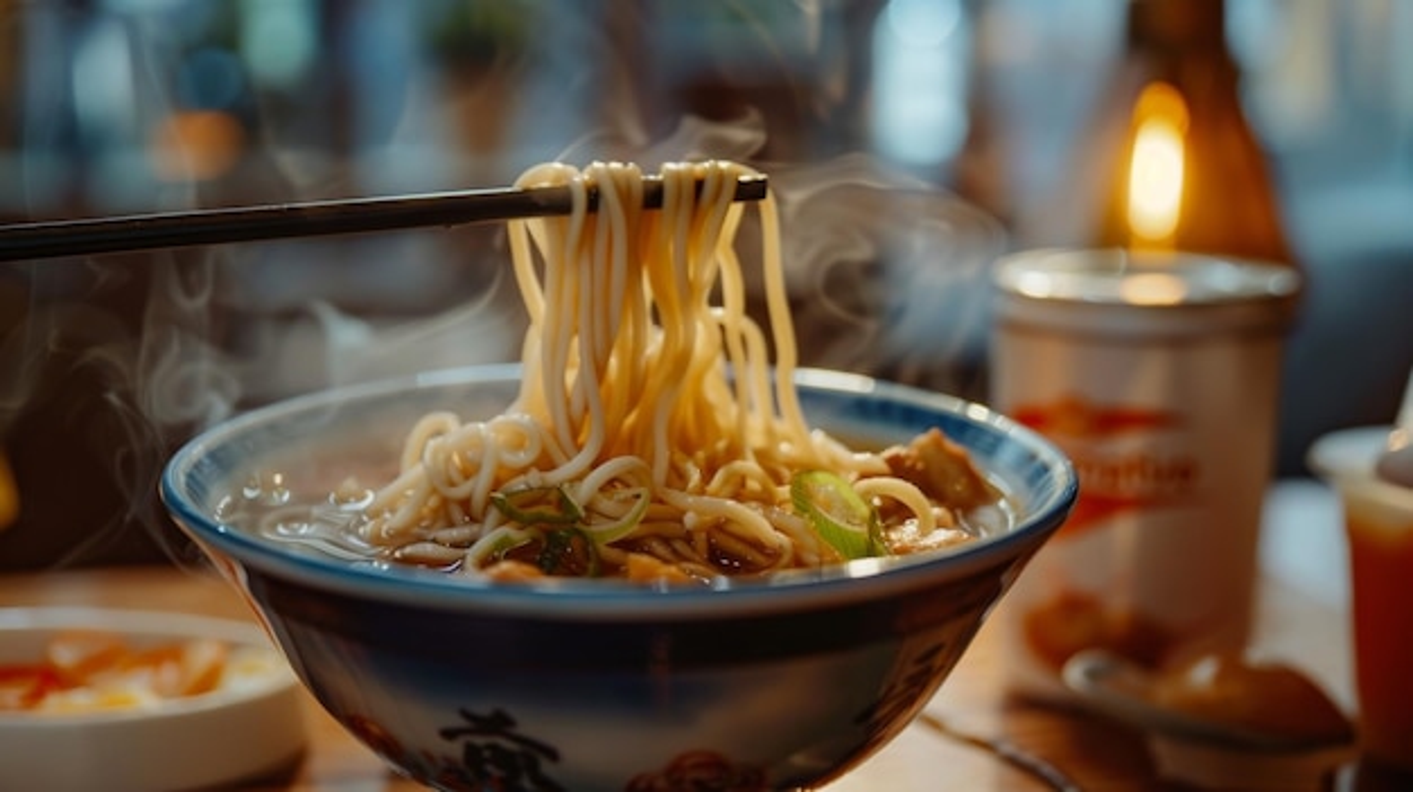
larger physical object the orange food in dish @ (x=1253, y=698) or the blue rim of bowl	the blue rim of bowl
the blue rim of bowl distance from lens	42 centimeters
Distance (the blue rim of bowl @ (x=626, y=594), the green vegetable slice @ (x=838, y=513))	10 centimeters
